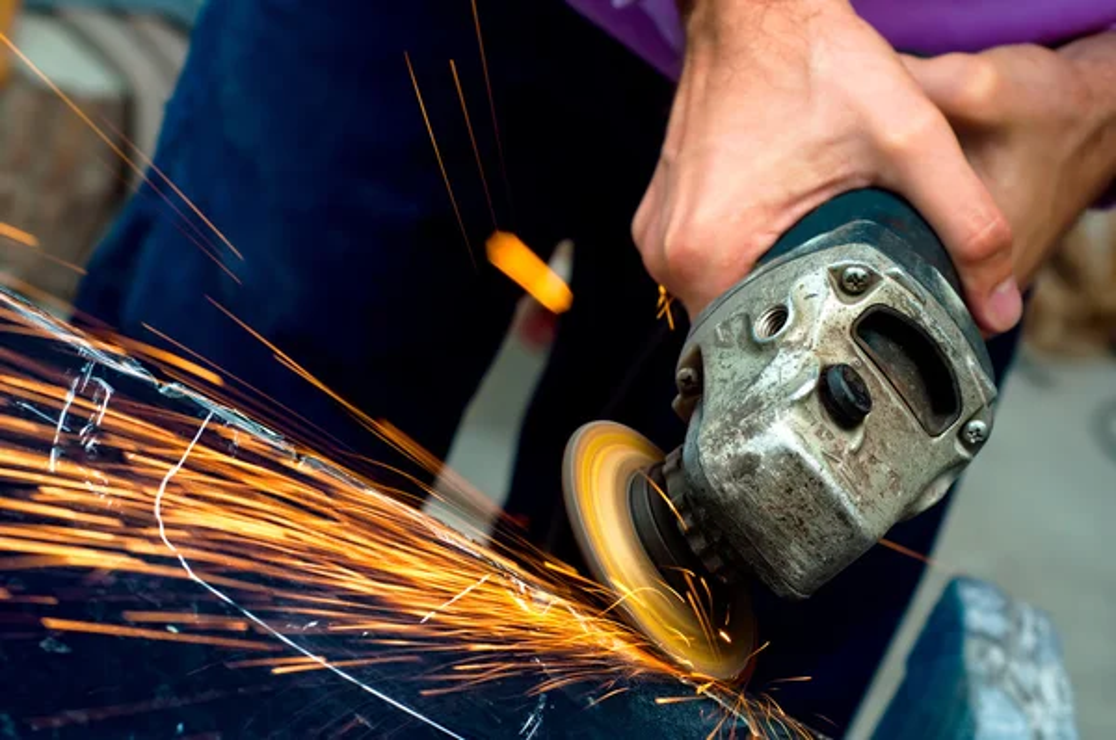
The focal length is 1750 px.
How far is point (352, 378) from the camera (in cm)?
77.0
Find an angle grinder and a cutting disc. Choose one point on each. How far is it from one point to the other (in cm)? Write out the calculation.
Angle grinder: at (789, 432), depth ~ 53.7 cm
Cutting disc: at (629, 566), depth ~ 60.0 cm
Gap across the image ~ 6.7 cm
Depth gap = 60.0 - 53.7 = 6.3 cm
Distance = sqrt(gap across the image**2 + depth gap**2) = sqrt(6.7**2 + 6.3**2) = 9.2 cm
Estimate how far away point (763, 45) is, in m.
0.616
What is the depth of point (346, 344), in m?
0.762
